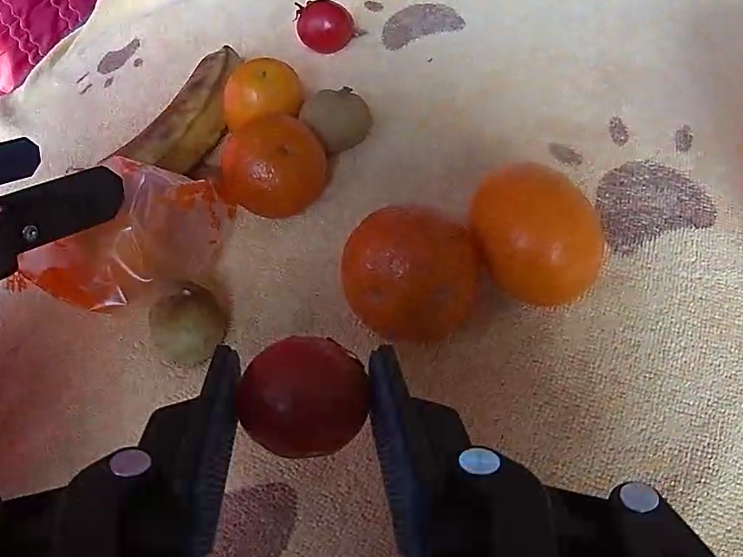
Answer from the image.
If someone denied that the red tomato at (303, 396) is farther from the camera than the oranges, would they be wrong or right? right
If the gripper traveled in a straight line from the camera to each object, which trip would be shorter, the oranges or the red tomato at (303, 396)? the red tomato
